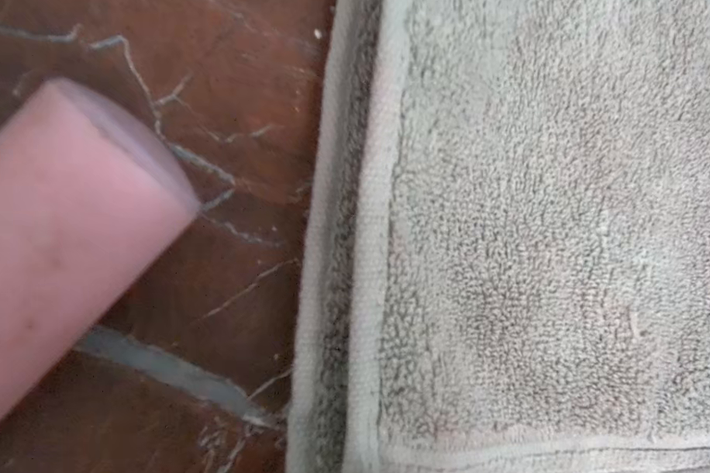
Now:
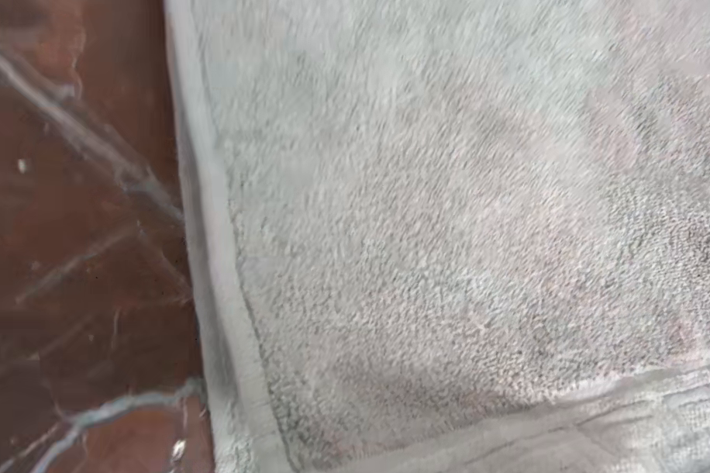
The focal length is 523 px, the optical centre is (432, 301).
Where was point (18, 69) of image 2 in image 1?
out of view
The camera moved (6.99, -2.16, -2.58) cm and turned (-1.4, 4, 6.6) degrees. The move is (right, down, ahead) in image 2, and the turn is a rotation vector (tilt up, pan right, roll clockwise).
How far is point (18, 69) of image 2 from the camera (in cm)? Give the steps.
In image 1: out of view, so can't triangulate
Estimated depth: about 14.1 cm
